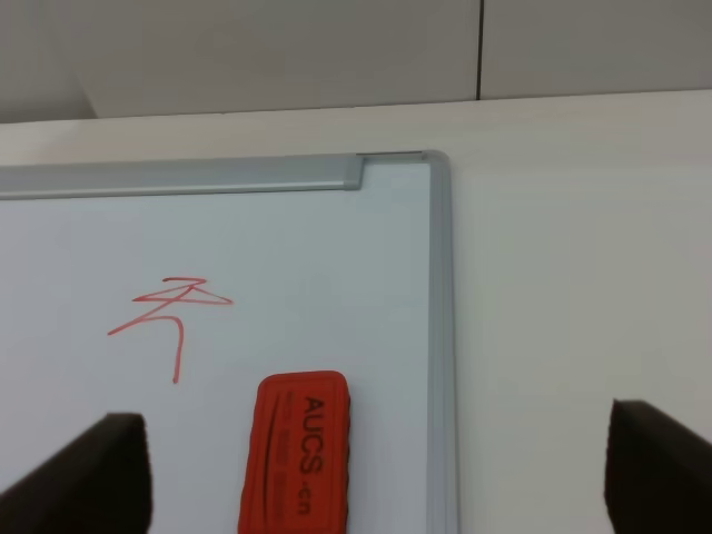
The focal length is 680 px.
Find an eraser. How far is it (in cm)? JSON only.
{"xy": [295, 456], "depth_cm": 39.1}
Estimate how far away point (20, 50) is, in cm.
66.2
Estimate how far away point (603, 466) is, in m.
0.389
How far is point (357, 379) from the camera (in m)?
0.443
